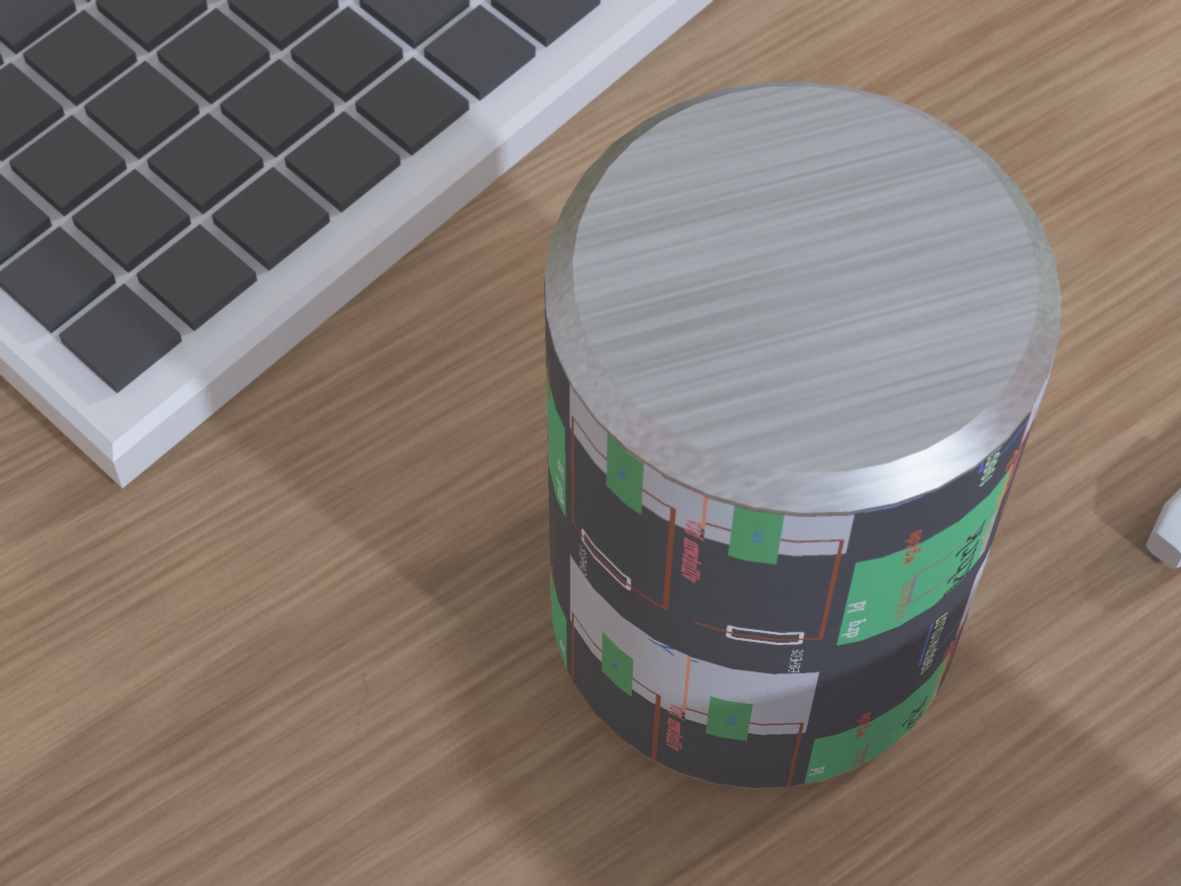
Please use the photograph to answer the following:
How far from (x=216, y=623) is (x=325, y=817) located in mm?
43

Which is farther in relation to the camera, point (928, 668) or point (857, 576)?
point (928, 668)

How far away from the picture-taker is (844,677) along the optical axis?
0.363 metres

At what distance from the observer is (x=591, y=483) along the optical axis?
33.7 centimetres

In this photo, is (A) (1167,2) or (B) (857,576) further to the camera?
(A) (1167,2)

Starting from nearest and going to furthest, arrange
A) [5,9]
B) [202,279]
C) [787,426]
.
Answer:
[787,426], [202,279], [5,9]

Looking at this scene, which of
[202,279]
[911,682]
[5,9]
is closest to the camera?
[911,682]

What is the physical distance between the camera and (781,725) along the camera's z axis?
1.235 feet

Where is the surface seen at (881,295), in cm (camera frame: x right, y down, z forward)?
(4.1, -2.1, 32.5)

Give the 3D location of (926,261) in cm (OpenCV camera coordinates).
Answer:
(4.8, -2.6, 32.8)

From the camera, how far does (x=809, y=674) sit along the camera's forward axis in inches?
14.15

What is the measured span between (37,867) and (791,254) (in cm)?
17.3

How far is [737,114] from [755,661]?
8.3 cm

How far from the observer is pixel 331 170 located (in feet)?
1.478

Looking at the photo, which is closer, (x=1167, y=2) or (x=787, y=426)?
(x=787, y=426)

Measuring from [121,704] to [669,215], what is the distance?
0.148 m

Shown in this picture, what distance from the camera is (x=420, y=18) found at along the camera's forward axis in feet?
1.541

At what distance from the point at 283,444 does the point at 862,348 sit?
15.3 centimetres

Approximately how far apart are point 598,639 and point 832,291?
3.25 inches

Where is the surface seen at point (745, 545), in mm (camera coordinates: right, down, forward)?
(22, 14, 323)

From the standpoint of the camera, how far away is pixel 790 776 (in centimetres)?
39.6

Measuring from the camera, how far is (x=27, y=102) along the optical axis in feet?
1.504

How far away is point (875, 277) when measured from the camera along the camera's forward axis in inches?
12.88
